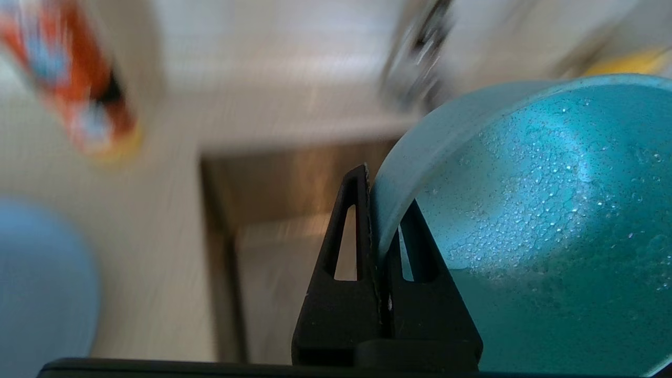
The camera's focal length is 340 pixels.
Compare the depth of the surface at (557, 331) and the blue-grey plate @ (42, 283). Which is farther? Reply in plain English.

Measured from the camera, the farther of the surface at (557, 331) and the blue-grey plate @ (42, 283) is the blue-grey plate @ (42, 283).

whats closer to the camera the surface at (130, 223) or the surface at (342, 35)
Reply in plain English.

Out of the surface at (130, 223) and the surface at (342, 35), closest to the camera is the surface at (130, 223).

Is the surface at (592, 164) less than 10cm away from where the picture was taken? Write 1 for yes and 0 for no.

0

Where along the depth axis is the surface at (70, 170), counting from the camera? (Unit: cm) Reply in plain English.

The distance between the lens and the surface at (70, 170) is 31.1cm.

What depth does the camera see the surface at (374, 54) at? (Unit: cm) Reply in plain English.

Looking through the camera, the surface at (374, 54) is about 46.5cm away.

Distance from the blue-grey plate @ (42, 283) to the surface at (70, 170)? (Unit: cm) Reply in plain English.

The Euclidean distance from the surface at (70, 170) to the blue-grey plate @ (42, 283) measures 10.6cm.

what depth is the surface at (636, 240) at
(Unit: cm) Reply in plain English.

Measured from the camera, the surface at (636, 240) is 15.3cm away.

